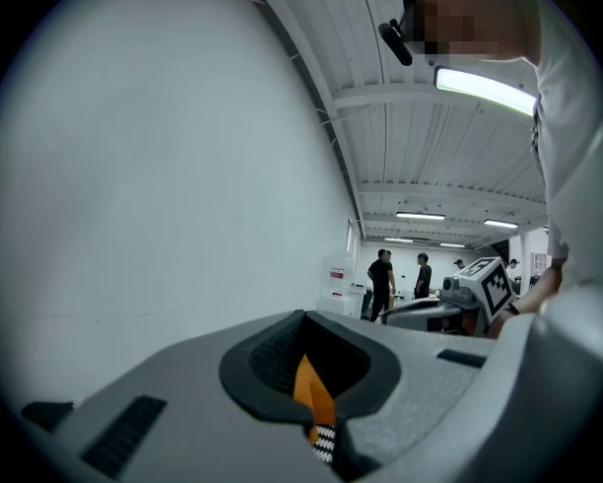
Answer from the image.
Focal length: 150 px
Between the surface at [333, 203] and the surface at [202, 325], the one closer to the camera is the surface at [202, 325].
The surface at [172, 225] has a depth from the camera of 0.39 m.
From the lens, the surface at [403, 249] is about 4.99 m away.
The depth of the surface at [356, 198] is 3.22 m.
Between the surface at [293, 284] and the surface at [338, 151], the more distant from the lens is the surface at [338, 151].
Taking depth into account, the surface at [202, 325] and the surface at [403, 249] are 6.22 m apart.
